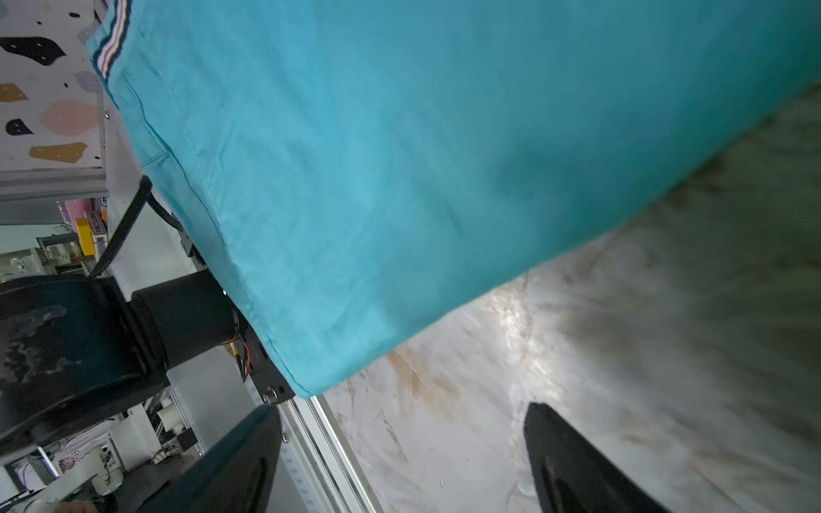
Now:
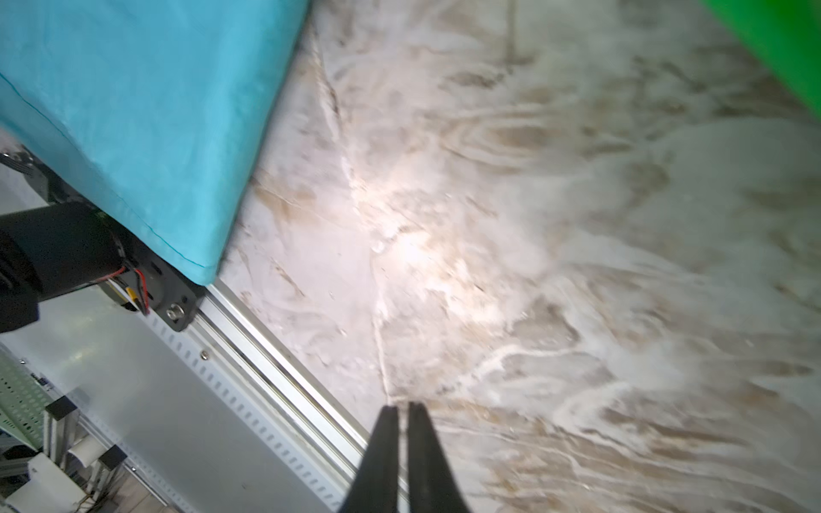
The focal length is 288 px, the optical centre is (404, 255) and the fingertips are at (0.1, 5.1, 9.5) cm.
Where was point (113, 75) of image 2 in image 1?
[274, 208]
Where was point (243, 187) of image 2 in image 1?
[379, 356]
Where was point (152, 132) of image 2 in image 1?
[300, 277]
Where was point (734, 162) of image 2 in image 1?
out of view
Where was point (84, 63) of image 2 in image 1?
[250, 186]
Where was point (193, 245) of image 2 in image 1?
[307, 379]
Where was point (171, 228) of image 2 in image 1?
[290, 357]
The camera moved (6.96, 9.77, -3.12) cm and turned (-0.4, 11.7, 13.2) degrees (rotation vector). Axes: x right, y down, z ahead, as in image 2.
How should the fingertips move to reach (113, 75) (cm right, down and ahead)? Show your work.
In image 1: (274, 208)
Lens distortion: small
Without the rotation = (274, 208) rotated by (0.4, -11.7, -13.2) degrees = (186, 242)
Shift in y = 242 - 75 = 167 px
Pixels from centre = 242 - 255 = -13 px
Depth = (focal length × move down - pixels from centre × move ahead) / shift = (288 × 9.77 - (-13) × (-3.12)) / 167 = (2813.76 - 40.56) / 167 = 2773.2 / 167 = 16.6 cm
Right of the camera ≈ -16.9 cm
Down from the camera ≈ -9.7 cm
From the fingertips = (right, down, depth) - fingertips = (-16.9, -9.7, 16.6) - (0.1, 5.1, 9.5) = (-17.0, -14.8, 7.1) cm
Would the fingertips close on that exact spot? no
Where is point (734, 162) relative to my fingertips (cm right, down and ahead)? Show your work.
In image 1: out of view, so can't triangulate
Depth ≈ 11.5 cm
Right of the camera ≈ 13.2 cm
Down from the camera ≈ -3.5 cm
From the fingertips = (right, down, depth) - fingertips = (13.2, -3.5, 11.5) - (0.1, 5.1, 9.5) = (13.1, -8.6, 2.0) cm
Would the fingertips close on that exact spot? no
